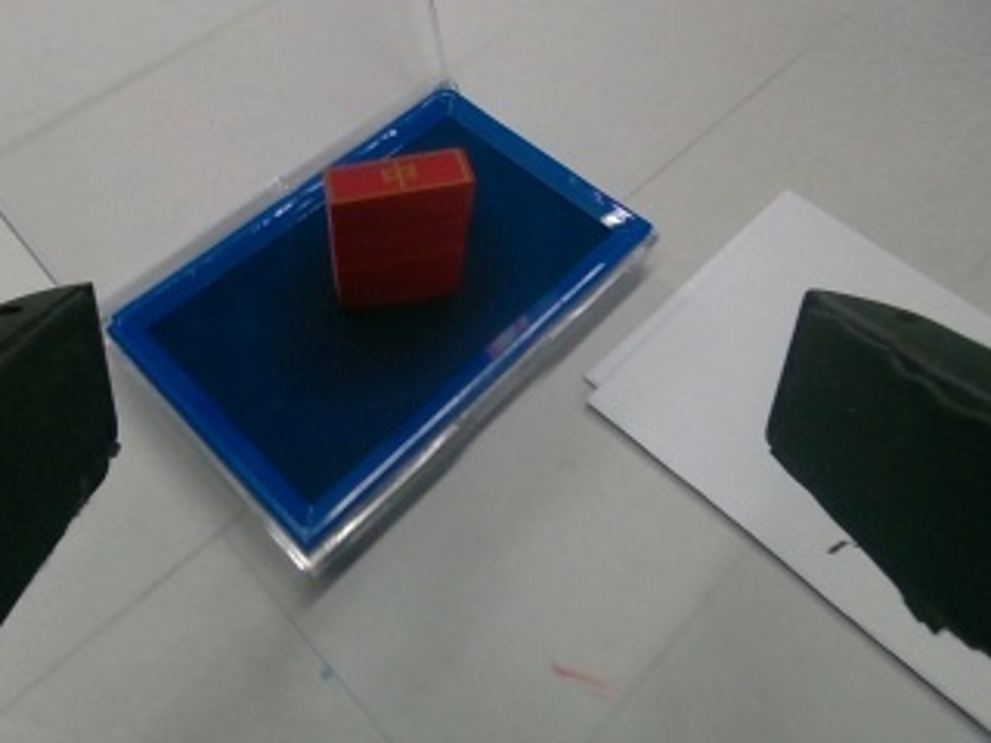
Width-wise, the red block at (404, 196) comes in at 3.2 cm.
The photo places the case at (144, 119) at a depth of 23.4 cm.
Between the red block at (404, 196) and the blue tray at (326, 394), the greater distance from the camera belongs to the blue tray.
